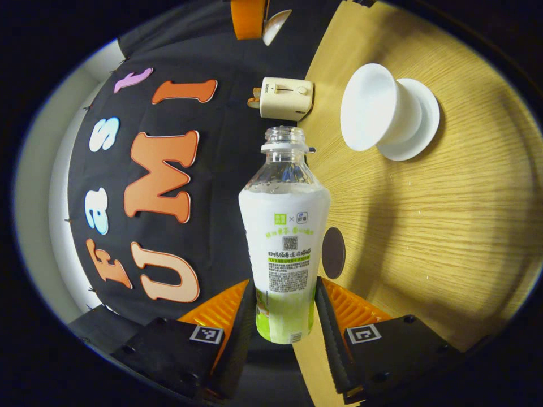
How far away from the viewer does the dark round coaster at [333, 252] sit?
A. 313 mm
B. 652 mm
A
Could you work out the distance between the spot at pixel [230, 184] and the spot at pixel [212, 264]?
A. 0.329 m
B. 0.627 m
A
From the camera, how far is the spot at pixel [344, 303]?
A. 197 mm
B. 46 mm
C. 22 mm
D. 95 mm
D
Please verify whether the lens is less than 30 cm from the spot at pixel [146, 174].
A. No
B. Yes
A
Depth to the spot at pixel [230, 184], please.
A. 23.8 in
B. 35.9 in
A
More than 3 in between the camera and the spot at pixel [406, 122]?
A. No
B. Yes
B
